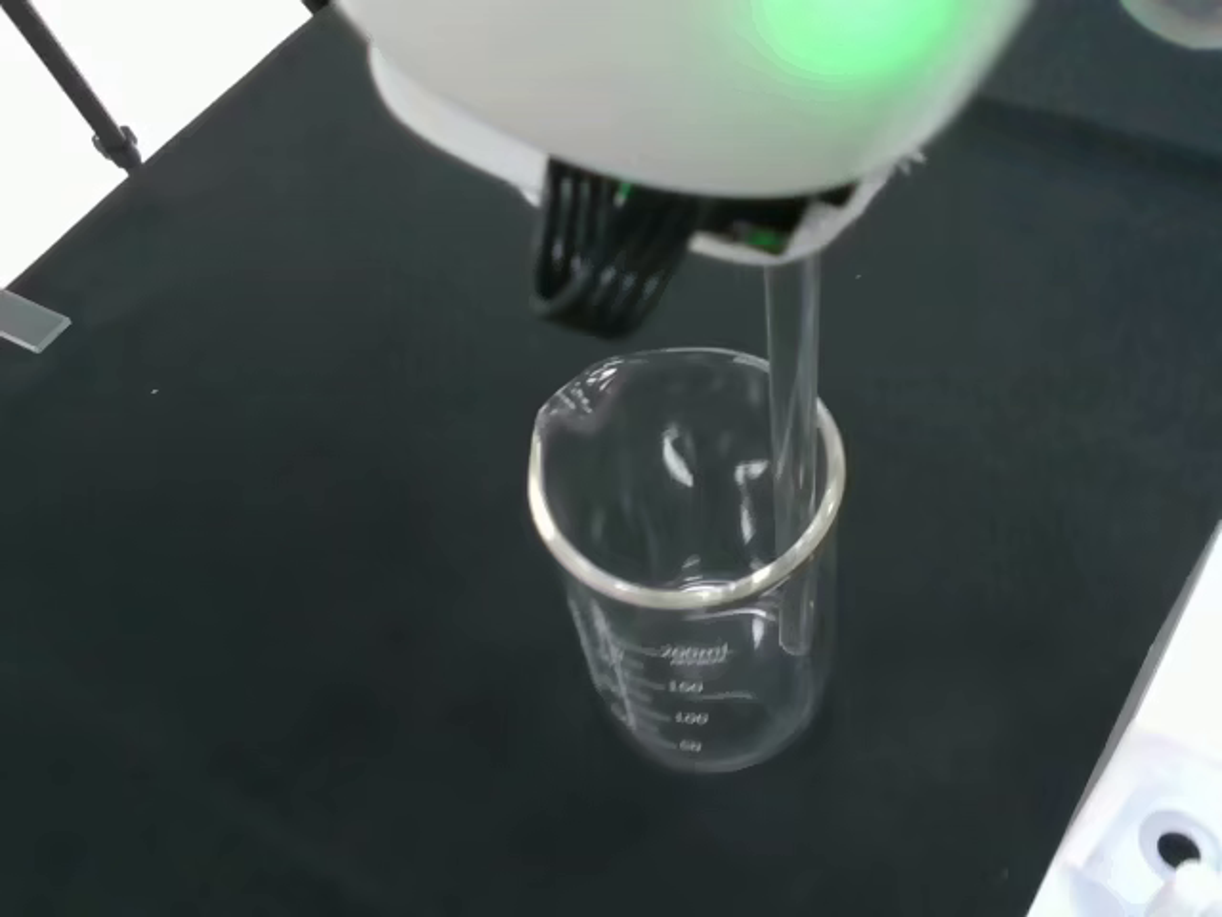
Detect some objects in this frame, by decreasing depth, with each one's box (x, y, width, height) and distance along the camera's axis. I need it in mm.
- black metal stand: [0, 0, 141, 172], 1097 mm
- clear plastic piece: [0, 290, 71, 63], 454 mm
- white plastic device: [1029, 535, 193, 382], 284 mm
- clear glass beaker: [529, 350, 317, 422], 241 mm

